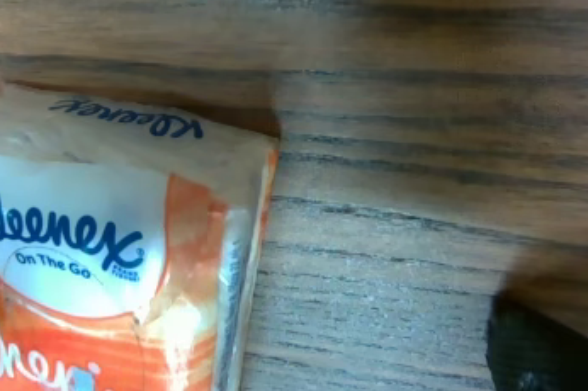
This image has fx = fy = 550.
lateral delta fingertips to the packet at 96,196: 1.8 centimetres to the left
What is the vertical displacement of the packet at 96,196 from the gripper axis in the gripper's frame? 3.0 centimetres up
